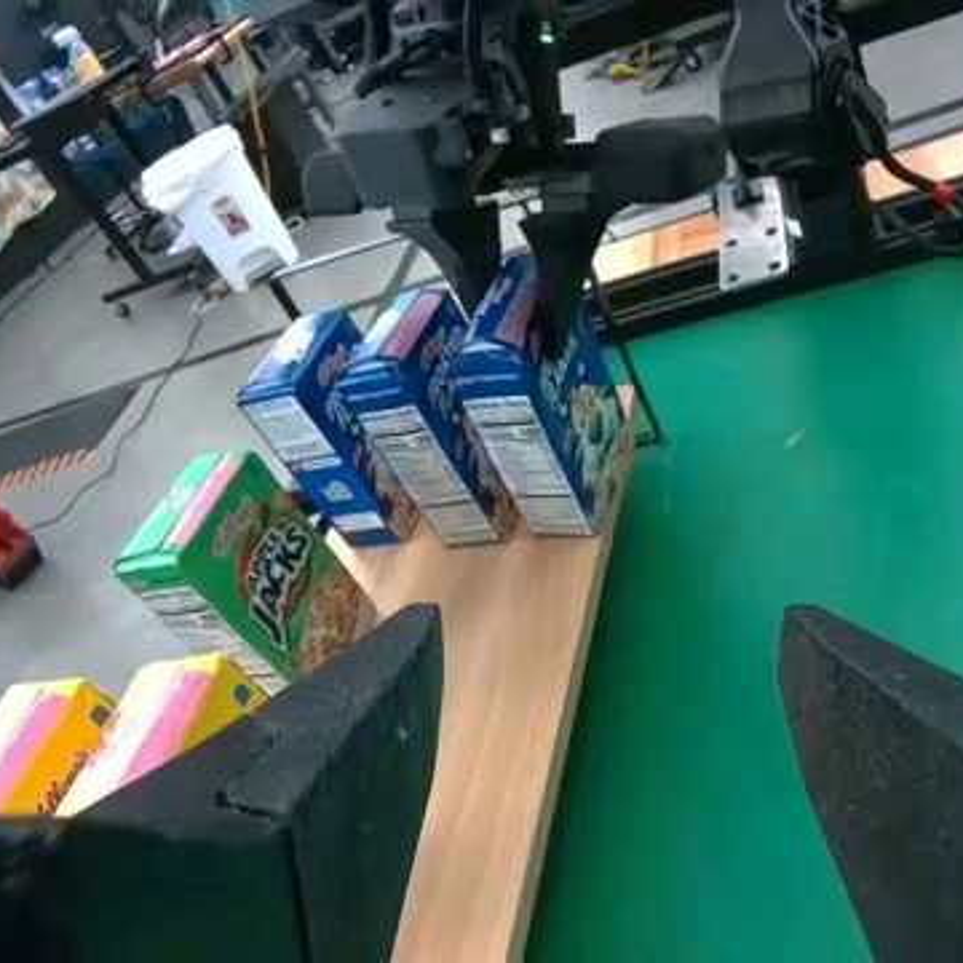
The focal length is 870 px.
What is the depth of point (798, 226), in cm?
60.1
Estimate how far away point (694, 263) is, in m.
0.674
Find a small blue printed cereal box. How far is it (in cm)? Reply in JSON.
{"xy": [541, 405], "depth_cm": 40.7}
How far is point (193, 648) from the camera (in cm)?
40.8
